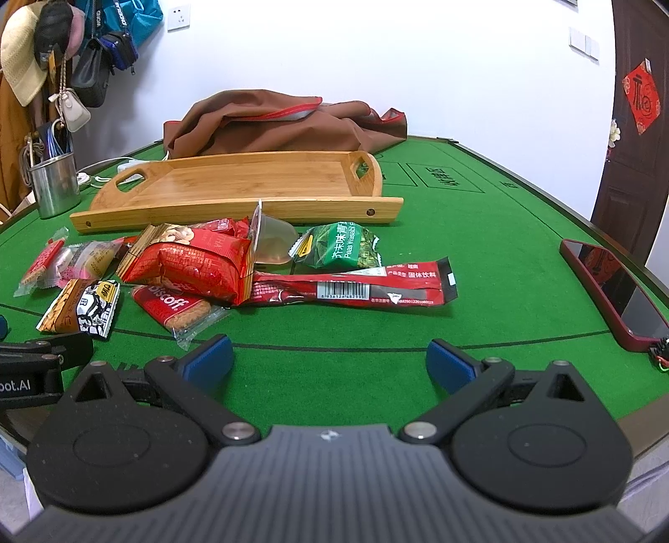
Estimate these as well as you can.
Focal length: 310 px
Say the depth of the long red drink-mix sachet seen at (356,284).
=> Roughly 19.3 cm
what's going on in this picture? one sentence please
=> a black gripper with blue-tipped fingers faces a green table holding a pile of packaged snacks, a wooden tray, a phone and some crumpled brown fabric.
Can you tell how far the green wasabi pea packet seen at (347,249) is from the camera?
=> Roughly 22.5 cm
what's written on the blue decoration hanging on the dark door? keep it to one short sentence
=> the decoration on the door is red, not blue, and its gold character looks like 福.
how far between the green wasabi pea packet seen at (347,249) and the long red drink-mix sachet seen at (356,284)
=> Roughly 4.0 cm
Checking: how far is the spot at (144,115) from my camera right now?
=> Roughly 88.7 cm
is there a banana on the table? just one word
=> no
